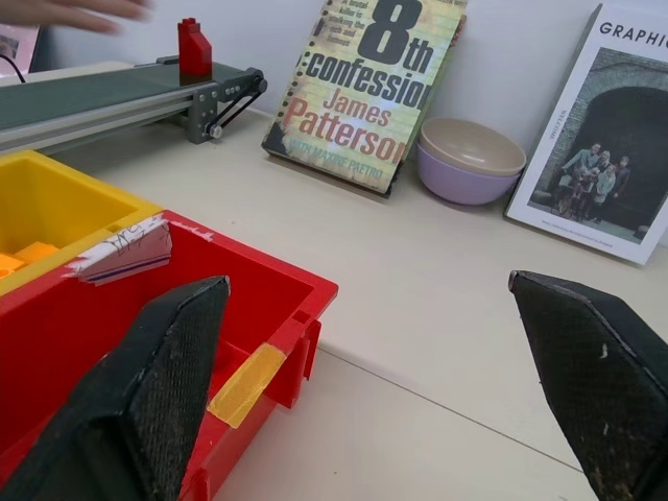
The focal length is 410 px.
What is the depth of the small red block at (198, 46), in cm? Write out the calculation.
Actual span ≈ 4.1 cm
Endpoints: (179, 46), (211, 46)
Apparent span = 211 - 179 = 32 px
Depth = focal length · actual span / apparent span = 410 · 4.1 / 32 = 52.5 cm
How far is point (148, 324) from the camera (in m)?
0.071
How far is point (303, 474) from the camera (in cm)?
22.3
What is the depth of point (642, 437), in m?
0.061
